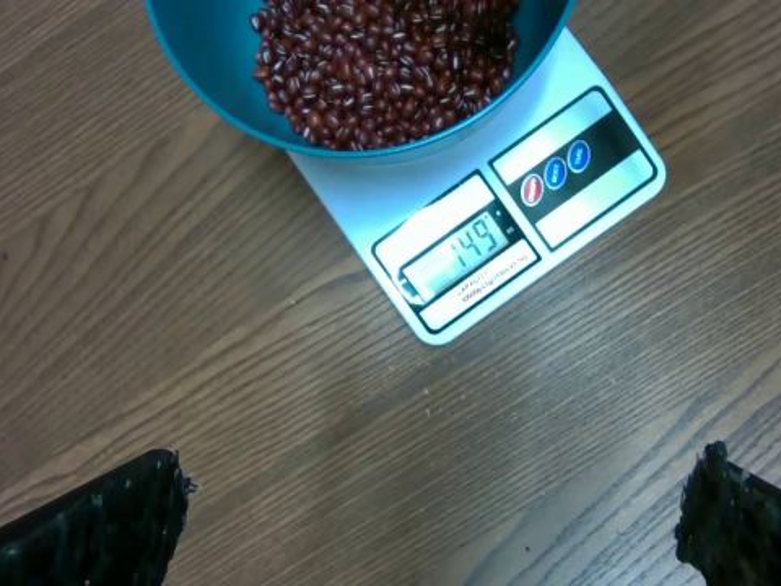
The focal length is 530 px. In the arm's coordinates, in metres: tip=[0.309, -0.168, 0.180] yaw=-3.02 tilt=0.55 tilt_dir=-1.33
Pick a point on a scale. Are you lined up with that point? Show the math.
Scale: at (604, 181)
Going straight down, the gripper lands at: (466, 388)
Offset right in the image ≈ 0.069 m
Offset up in the image ≈ 0.106 m
Image right, in the arm's axes = (cos(yaw), sin(yaw)) = (cos(-3.02), sin(-3.02)) = (-0.993, -0.121)
Image up, in the arm's axes = (-sin(yaw), cos(yaw)) = (0.121, -0.993)
Move = offset right × image right + offset up × image up = 0.069 × (-0.993, -0.121) + 0.106 × (0.121, -0.993) = (-0.056, -0.114) m
Goal = tip + move = (0.309, -0.168) + (-0.056, -0.114) = (0.253, -0.282) m
Distance to move = √((-0.056)² + (-0.114)²) = 0.127 m
Lined up (within 0.02 m)? 0.127 ≥ 0.02, so no
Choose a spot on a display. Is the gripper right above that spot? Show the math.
Display: at (472, 249)
Going straight down, the gripper lands at: (466, 388)
Offset right in the image ≈ 0.003 m
Offset up in the image ≈ 0.071 m
Image right, in the arm's axes = (cos(yaw), sin(yaw)) = (cos(-3.02), sin(-3.02)) = (-0.993, -0.121)
Image up, in the arm's axes = (-sin(yaw), cos(yaw)) = (0.121, -0.993)
Move = offset right × image right + offset up × image up = 0.003 × (-0.993, -0.121) + 0.071 × (0.121, -0.993) = (0.006, -0.071) m
Goal = tip + move = (0.309, -0.168) + (0.006, -0.071) = (0.315, -0.239) m
Distance to move = √(0.006² + (-0.071)²) = 0.071 m
Lined up (within 0.02 m)? 0.071 ≥ 0.02, so no
